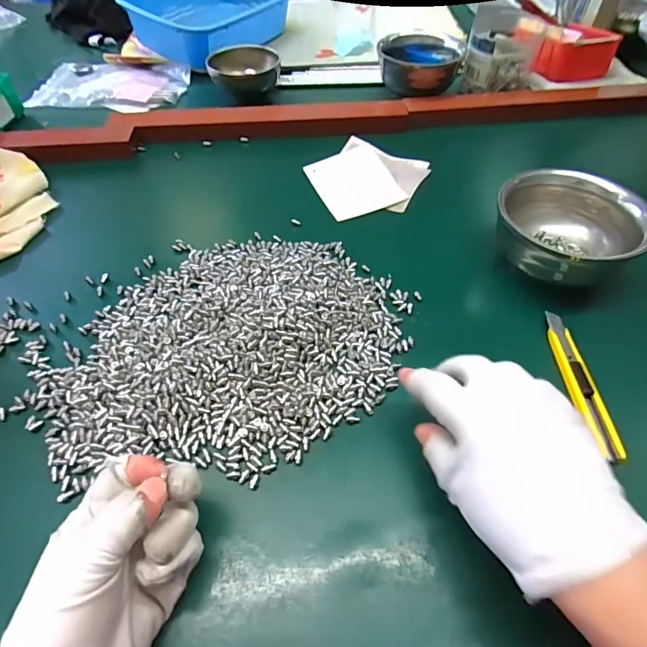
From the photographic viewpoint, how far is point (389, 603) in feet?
0.80

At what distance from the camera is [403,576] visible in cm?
25.1

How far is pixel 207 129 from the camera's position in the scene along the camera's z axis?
57.0cm

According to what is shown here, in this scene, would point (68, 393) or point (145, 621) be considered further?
point (68, 393)

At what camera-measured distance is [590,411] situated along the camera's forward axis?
31.0 cm

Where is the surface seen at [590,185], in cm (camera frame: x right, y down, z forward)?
(23.9, -12.3, 37.7)

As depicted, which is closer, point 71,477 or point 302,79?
point 71,477

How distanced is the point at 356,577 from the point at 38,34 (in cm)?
114.7

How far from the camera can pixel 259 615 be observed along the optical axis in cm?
23.8

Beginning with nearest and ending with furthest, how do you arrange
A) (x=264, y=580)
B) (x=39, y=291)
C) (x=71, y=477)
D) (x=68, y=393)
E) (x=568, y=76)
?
1. (x=264, y=580)
2. (x=71, y=477)
3. (x=68, y=393)
4. (x=39, y=291)
5. (x=568, y=76)

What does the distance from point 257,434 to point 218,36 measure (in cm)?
67.5

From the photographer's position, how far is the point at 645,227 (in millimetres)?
358

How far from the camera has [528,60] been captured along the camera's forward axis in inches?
23.76

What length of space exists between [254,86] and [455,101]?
0.30 metres

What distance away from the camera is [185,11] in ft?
2.54

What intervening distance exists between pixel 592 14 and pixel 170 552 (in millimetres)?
920

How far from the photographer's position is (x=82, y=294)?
0.40 meters

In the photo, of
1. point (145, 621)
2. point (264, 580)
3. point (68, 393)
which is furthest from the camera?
point (68, 393)

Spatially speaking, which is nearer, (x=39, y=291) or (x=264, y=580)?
(x=264, y=580)

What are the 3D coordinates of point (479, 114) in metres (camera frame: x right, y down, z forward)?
(0.231, -0.309, 0.624)

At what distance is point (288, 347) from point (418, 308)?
0.13m

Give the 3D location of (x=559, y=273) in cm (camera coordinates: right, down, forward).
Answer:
(20.6, -4.3, 36.8)

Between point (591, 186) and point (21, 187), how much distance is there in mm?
604
